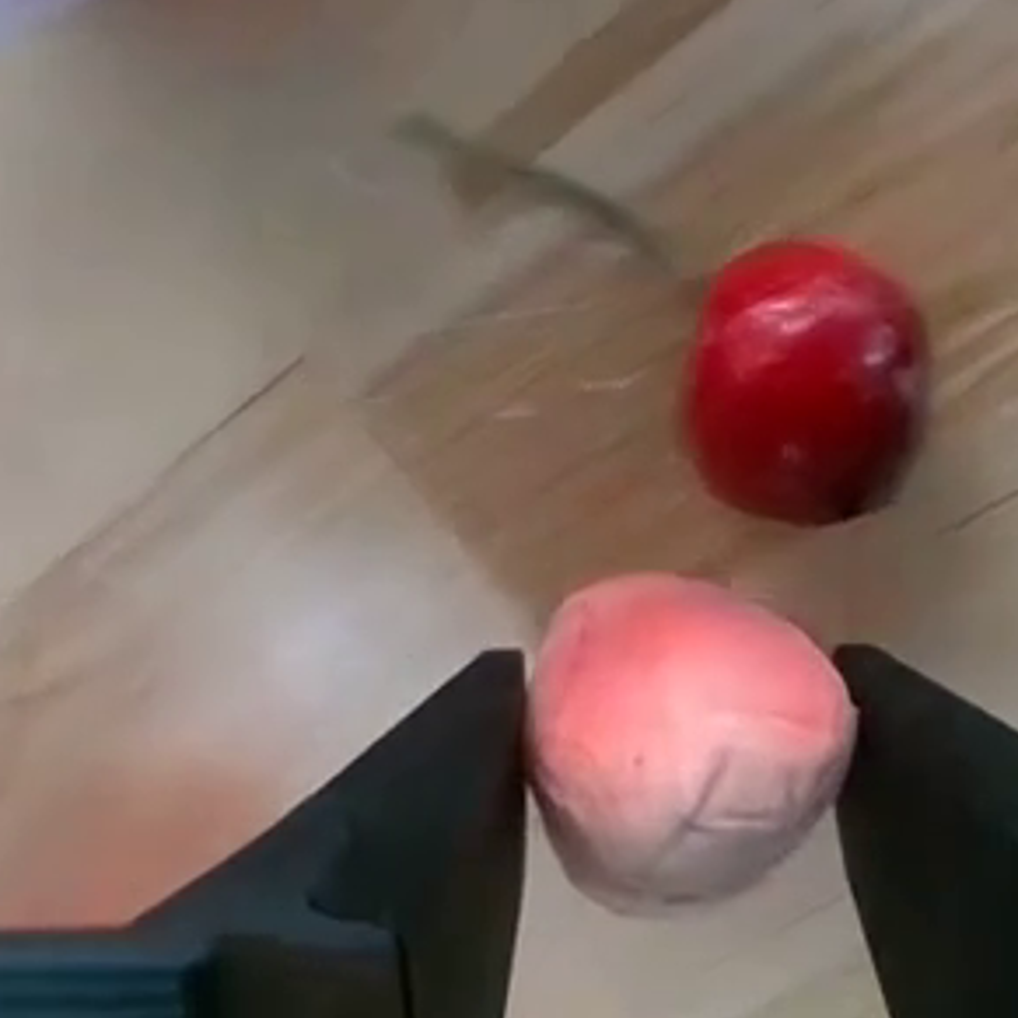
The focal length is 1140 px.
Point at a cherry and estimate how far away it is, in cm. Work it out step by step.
Position in the image: (806, 386)
Opposite edges: (804, 239), (804, 522)
Size in the image = 522 - 239 = 283 px
Real size ≈ 2.3 cm
Distance = focal length * real size / size in the image = 1140 * 2.3 / 283 = 9.3 cm
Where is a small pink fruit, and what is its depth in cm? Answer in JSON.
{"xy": [690, 739], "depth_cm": 8.7}
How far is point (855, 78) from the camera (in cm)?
9.8
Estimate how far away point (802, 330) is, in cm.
8.8
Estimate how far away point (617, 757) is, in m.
0.088
